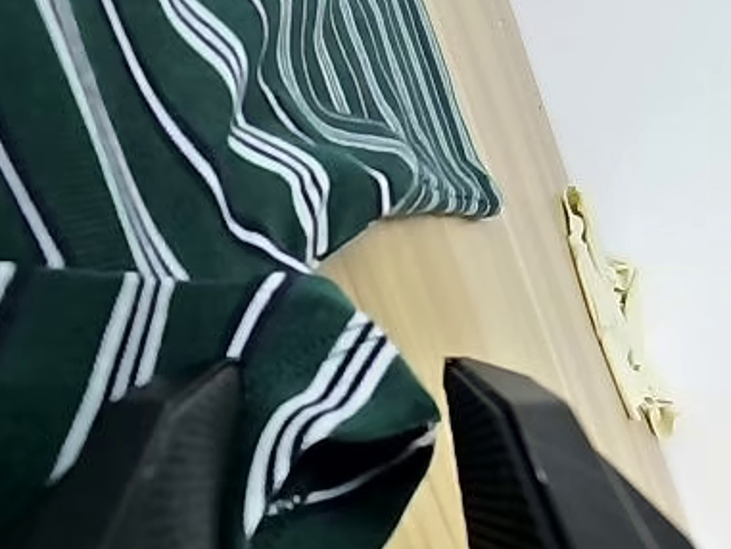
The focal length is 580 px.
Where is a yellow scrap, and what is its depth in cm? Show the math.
Pixel: (616, 308)
Edges: (580, 188), (657, 437)
Size in pixels = √((657 − 580)² + (437 − 188)²) = 261 px
Real size ≈ 25.1 cm
Depth = focal length × real size / size in pixels = 580 × 25.1 / 261 = 55.8 cm
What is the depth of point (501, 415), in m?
0.074
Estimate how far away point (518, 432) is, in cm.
7.0
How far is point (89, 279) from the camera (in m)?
0.092
